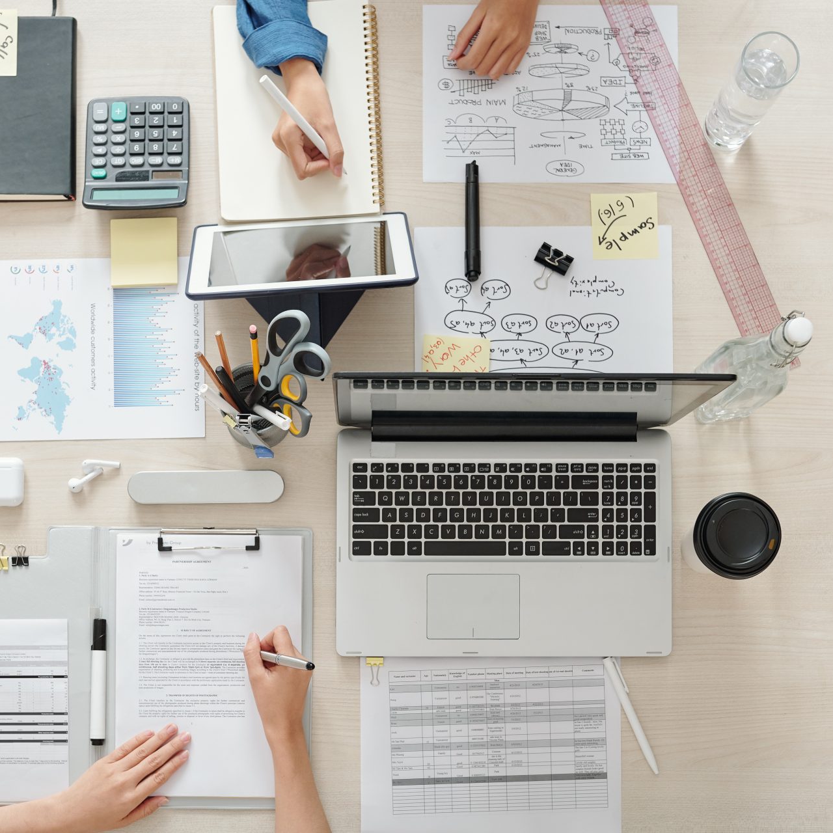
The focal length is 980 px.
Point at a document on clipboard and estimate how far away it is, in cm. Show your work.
Position in the image: (202, 646)
Endpoints: (202, 531), (202, 793)
Apparent size = 793 − 531 = 262 px
Physical size ≈ 29.4 cm
Depth = focal length × physical size ÷ apparent size = 980 × 29.4 ÷ 262 = 110.0 cm
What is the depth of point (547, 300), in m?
1.126
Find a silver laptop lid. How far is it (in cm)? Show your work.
Position in the image: (520, 402)
Endpoints: (337, 402), (734, 380)
Apparent size = √((734 − 337)² + (402 − 380)²) = 398 px
Physical size ≈ 41.2 cm
Depth = focal length × physical size ÷ apparent size = 980 × 41.2 ÷ 398 = 101.4 cm
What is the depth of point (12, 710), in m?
1.106
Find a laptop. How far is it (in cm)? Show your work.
Position in the image: (509, 511)
Endpoints: (341, 533), (671, 492)
Apparent size = √((671 − 341)² + (533 − 492)²) = 333 px
Physical size ≈ 36.5 cm
Depth = focal length × physical size ÷ apparent size = 980 × 36.5 ÷ 333 = 107.4 cm
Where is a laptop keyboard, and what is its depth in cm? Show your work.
Position in the image: (503, 509)
Endpoints: (351, 509), (655, 509)
Apparent size = 655 − 351 = 304 px
Physical size ≈ 33.4 cm
Depth = focal length × physical size ÷ apparent size = 980 × 33.4 ÷ 304 = 107.7 cm
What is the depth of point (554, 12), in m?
1.146
